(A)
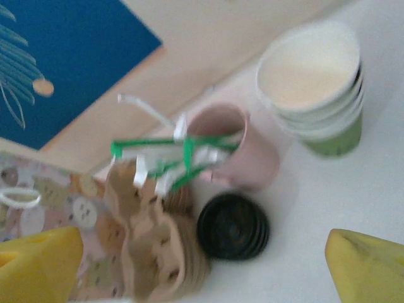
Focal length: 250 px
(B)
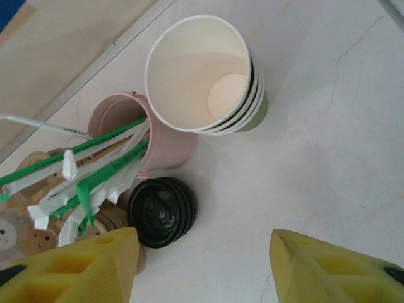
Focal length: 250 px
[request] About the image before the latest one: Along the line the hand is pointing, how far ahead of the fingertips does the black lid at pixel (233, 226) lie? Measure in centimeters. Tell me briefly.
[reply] Approximately 18.7 cm.
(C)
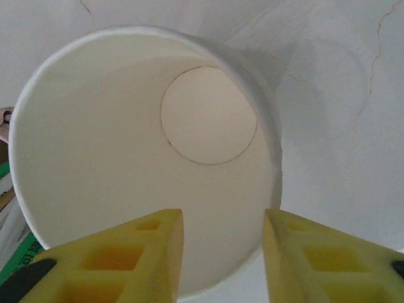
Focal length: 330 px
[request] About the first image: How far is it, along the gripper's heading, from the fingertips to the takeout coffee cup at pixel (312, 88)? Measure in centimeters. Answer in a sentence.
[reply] I'd say 15.7 cm.
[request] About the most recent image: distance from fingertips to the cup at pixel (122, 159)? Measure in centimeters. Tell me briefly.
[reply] Estimated at 8.1 cm.
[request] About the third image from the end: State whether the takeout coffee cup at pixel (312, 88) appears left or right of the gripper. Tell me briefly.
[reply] Right!
